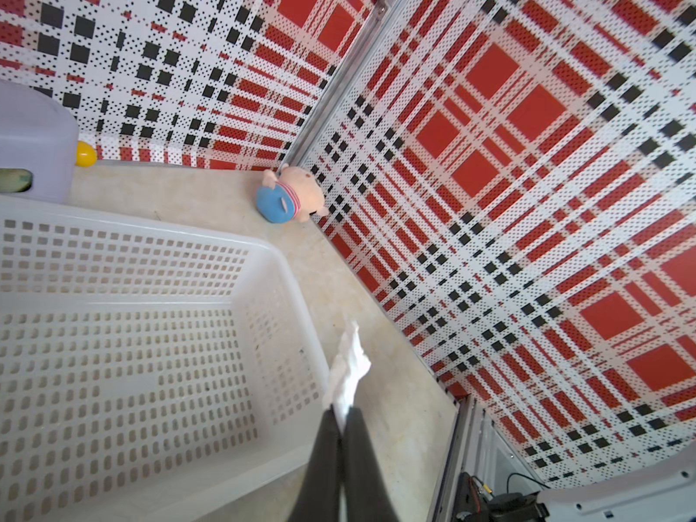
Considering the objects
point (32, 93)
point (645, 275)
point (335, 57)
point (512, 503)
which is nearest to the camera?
point (32, 93)

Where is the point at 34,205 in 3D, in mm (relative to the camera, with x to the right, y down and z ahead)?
(-279, -46, 253)

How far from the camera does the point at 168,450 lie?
0.297 meters

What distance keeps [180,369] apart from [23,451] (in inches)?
5.22

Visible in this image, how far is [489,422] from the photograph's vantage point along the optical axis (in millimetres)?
706

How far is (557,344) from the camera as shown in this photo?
62.5 cm

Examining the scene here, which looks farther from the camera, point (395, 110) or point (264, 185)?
point (395, 110)

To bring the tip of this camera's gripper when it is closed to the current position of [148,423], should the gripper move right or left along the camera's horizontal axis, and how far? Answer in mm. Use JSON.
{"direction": "left", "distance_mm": 205}

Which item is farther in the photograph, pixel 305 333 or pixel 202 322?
pixel 202 322

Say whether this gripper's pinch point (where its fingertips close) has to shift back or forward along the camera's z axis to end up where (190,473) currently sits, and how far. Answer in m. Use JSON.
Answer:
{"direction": "forward", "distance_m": 0.198}

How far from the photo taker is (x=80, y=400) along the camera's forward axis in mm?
278

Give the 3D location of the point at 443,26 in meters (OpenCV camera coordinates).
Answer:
(0.195, -0.450, 0.601)

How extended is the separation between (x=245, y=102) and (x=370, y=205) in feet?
1.169

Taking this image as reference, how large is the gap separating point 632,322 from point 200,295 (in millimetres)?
752

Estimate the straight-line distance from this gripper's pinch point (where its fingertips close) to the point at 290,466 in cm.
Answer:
22.2

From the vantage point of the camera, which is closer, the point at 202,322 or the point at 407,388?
the point at 202,322

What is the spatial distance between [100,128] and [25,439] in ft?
1.384

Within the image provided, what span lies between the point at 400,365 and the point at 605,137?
542mm

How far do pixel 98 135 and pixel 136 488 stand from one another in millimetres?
482

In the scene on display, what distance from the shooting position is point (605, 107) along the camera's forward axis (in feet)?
1.689

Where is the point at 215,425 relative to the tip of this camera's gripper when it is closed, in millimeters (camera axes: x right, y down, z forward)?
(-151, 129, 243)

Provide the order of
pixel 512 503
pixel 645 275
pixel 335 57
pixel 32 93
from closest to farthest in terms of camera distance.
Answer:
pixel 32 93, pixel 512 503, pixel 645 275, pixel 335 57

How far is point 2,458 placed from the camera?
0.228m

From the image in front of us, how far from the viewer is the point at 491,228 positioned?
0.638 meters

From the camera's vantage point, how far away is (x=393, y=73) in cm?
66.5

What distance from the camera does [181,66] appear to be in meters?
0.464

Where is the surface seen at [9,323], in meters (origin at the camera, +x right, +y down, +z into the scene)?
(-0.330, 0.057, 0.277)
